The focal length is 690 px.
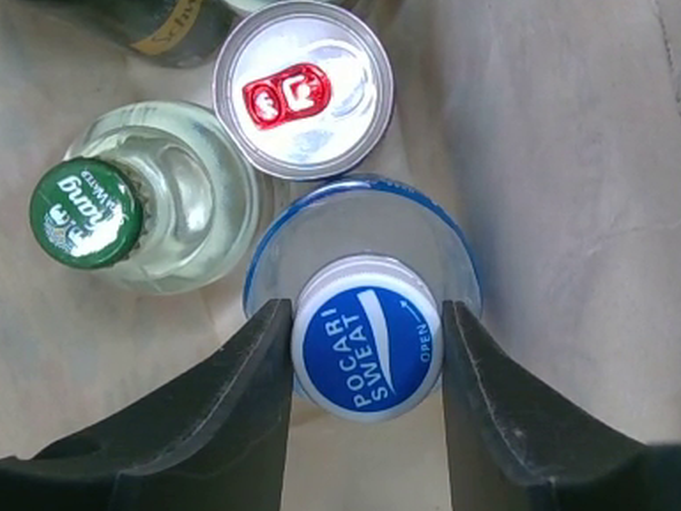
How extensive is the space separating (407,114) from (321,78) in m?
0.119

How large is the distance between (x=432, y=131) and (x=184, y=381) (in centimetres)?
21.1

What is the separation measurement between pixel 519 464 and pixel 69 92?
10.42 inches

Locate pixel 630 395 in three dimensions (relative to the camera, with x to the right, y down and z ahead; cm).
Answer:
(6.3, 3.0, 14.5)

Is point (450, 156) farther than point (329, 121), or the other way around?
point (450, 156)

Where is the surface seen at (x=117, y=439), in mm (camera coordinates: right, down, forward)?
(-25, 20, 80)

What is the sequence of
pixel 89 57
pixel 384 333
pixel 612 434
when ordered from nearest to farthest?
pixel 612 434
pixel 384 333
pixel 89 57

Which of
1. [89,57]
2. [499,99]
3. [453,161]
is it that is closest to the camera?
[499,99]

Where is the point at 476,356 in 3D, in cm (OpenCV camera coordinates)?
(2.1, 1.6, 10.7)

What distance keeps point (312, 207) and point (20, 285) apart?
10.7 cm

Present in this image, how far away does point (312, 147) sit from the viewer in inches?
7.94

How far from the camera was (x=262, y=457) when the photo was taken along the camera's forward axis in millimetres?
108

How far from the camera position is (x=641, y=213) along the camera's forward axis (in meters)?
0.128

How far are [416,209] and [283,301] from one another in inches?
1.74

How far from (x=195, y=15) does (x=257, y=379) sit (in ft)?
0.641

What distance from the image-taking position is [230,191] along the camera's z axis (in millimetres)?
216

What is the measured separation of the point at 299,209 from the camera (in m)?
0.177

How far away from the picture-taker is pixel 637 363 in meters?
0.141

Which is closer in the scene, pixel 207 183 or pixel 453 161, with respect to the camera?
pixel 207 183

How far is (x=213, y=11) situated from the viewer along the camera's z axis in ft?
0.910

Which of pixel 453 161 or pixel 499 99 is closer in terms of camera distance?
pixel 499 99

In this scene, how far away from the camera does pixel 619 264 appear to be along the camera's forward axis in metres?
0.140

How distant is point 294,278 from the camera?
16.6 cm
